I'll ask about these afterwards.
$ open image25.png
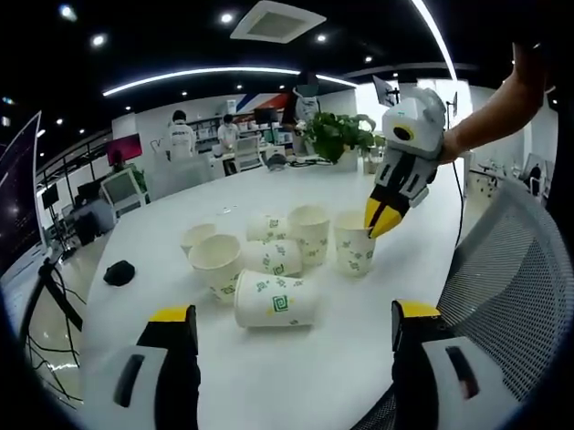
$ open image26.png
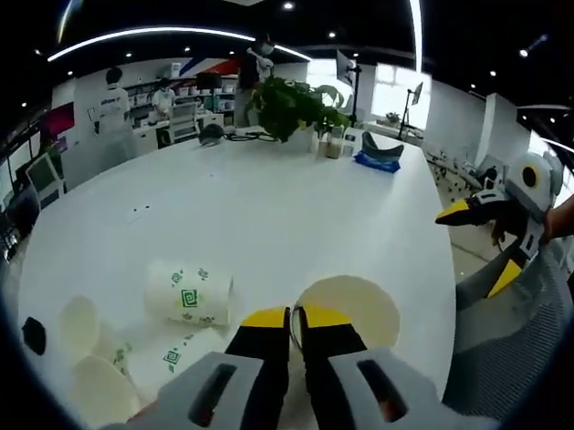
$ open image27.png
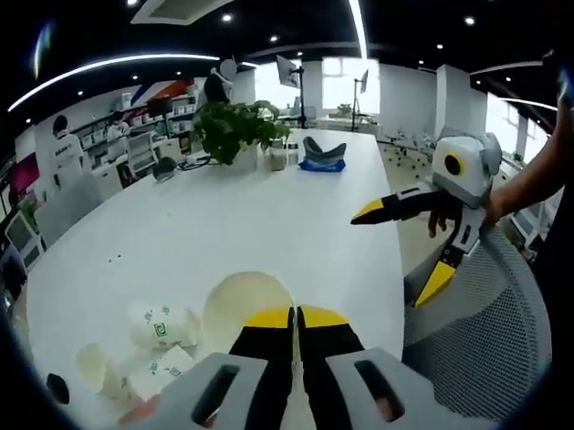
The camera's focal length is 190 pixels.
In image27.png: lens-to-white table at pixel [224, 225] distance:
44 centimeters.
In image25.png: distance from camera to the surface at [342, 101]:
544 centimeters.
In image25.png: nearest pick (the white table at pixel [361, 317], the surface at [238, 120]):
The white table at pixel [361, 317].
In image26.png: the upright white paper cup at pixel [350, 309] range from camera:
12 centimeters.
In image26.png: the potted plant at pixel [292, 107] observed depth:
55 centimeters.
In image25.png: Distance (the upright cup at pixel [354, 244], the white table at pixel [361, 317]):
10 centimeters.
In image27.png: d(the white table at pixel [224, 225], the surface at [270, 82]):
595 centimeters.
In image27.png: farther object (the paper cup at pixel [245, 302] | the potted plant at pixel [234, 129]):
The potted plant.
